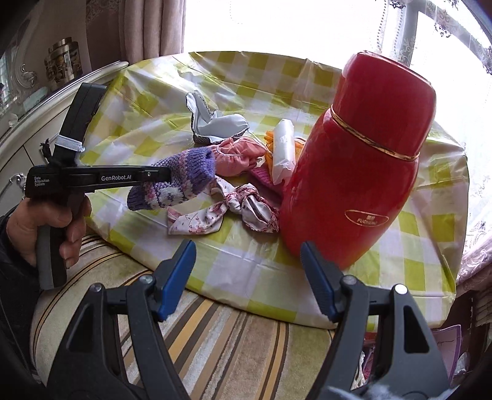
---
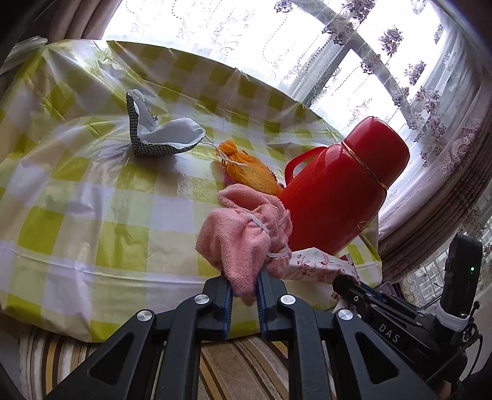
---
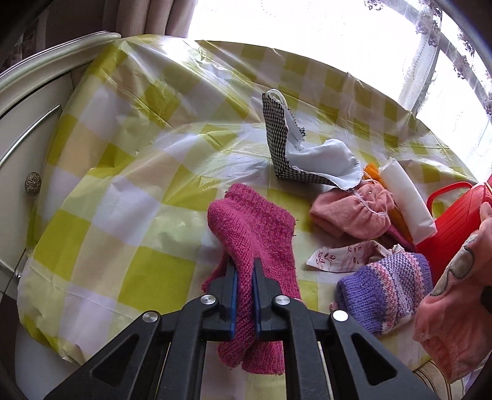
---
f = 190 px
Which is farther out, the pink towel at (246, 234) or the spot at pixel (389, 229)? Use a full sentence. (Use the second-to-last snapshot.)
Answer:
Seen from the camera, of the pink towel at (246, 234) and the spot at pixel (389, 229) the further one is the spot at pixel (389, 229).
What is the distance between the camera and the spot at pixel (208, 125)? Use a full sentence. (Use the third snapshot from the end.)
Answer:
The distance between the lens and the spot at pixel (208, 125) is 35.7 centimeters.
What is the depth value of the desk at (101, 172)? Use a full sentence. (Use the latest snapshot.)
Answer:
In camera coordinates, the desk at (101, 172) has a depth of 16.8 centimeters.
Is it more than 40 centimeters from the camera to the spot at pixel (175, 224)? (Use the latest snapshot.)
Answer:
no
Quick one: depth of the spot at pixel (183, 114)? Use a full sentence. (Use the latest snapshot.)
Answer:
The distance between the lens and the spot at pixel (183, 114) is 24.8 centimeters.
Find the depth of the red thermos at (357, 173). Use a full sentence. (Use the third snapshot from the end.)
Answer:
Measured from the camera, the red thermos at (357, 173) is 12.5 centimeters away.
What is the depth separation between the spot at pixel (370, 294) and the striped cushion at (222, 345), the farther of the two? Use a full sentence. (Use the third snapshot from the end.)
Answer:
From the camera, the striped cushion at (222, 345) is more distant than the spot at pixel (370, 294) by 6.7 centimeters.
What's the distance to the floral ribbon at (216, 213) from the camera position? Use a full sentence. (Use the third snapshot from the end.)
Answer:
Relative to the camera, the floral ribbon at (216, 213) sits at a depth of 26.3 centimeters.
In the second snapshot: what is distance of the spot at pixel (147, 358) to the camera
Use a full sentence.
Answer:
From the lens, the spot at pixel (147, 358) is about 4.7 centimeters away.
